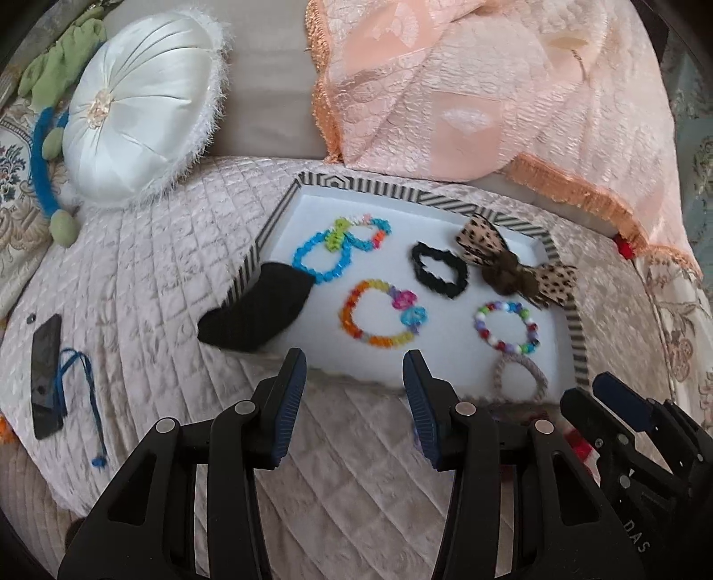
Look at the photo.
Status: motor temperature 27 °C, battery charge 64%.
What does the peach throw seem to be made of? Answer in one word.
Fabric
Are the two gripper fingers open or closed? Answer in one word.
Open
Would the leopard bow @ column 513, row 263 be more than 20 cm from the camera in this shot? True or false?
True.
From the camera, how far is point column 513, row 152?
30.8 cm.
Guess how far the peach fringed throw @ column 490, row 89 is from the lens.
26.7 cm.
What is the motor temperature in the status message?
The motor temperature is 27 °C.
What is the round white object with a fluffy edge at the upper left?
It is a round cushion.
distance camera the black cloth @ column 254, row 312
17.8 cm.
